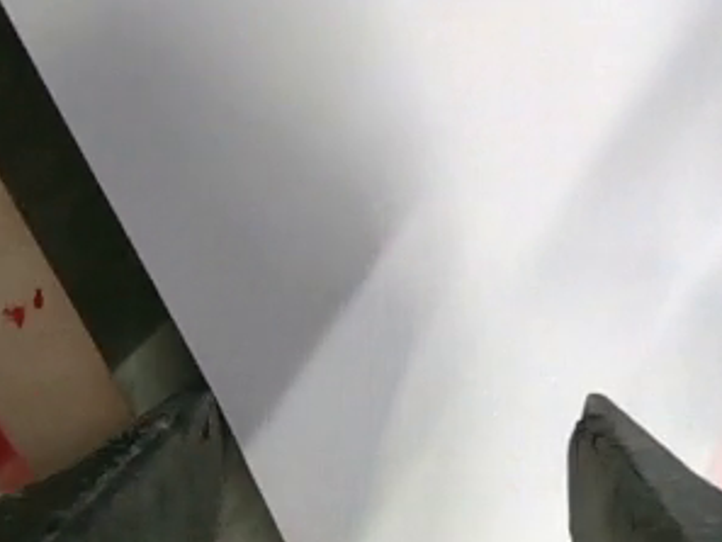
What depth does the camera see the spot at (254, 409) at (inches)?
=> 7.0 in
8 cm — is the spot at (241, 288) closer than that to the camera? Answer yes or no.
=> no
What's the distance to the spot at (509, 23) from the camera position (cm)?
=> 21.1 cm
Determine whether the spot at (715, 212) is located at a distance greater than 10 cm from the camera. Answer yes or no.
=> yes
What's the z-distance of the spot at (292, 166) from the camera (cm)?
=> 17.4 cm
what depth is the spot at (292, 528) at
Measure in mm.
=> 192 mm
